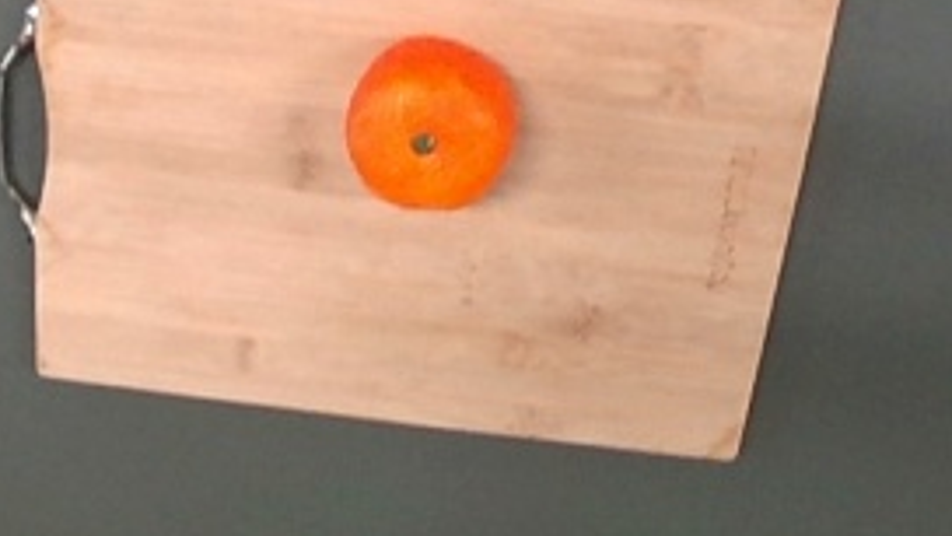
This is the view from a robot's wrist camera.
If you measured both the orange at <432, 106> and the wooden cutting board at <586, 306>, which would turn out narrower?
The orange
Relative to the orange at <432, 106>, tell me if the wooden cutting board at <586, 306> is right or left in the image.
Right
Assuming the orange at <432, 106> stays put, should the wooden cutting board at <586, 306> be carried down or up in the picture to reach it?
Up
